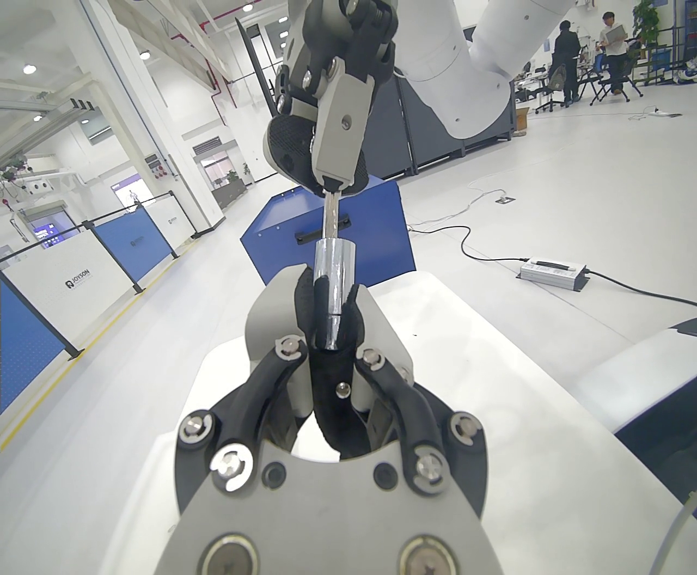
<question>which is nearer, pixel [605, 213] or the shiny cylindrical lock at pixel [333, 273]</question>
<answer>Closer: the shiny cylindrical lock at pixel [333, 273]</answer>
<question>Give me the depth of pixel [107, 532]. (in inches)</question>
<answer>Looks like 36.5 inches.</answer>
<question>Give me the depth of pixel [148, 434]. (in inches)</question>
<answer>Its depth is about 52.3 inches.</answer>
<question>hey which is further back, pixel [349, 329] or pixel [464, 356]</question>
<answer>My answer is pixel [464, 356].</answer>
